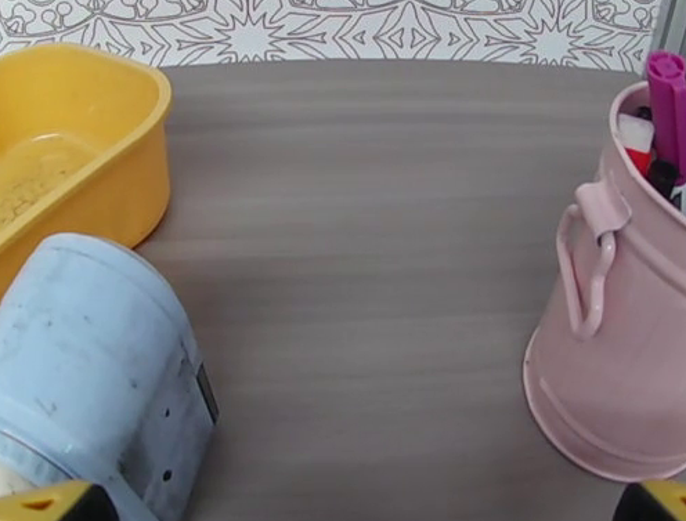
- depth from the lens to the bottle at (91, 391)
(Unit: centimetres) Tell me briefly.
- Its depth is about 12.6 centimeters.
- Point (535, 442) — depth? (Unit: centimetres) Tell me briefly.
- Somewhere near 19.9 centimeters.
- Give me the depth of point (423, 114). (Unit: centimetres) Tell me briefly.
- Point (423, 114) sits about 35.3 centimeters away.
